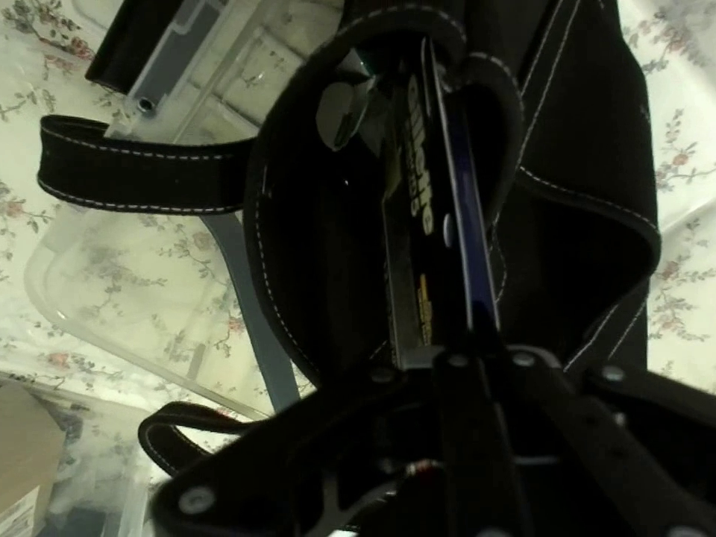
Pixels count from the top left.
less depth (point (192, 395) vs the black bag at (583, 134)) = The black bag at (583, 134)
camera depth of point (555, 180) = 329 millimeters
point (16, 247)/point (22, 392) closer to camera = Point (16, 247)
